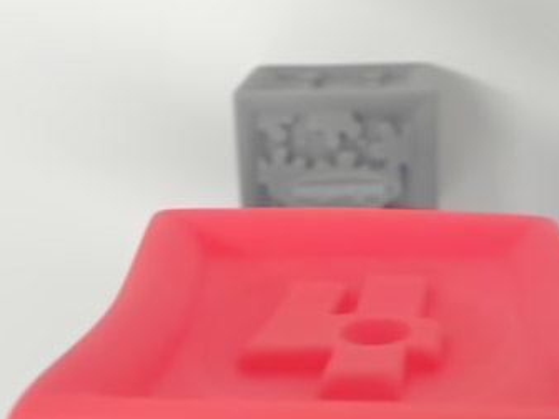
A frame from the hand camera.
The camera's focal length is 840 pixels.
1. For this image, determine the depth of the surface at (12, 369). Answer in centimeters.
I'd estimate 31.1cm.
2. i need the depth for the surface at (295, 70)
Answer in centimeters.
It's 26.3cm away.
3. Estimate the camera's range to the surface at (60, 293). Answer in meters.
Around 0.300m.
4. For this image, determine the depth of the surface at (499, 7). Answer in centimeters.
25.8cm.
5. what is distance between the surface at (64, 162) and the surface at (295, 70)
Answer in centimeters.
~8.3cm
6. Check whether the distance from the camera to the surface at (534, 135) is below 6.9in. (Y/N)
N.
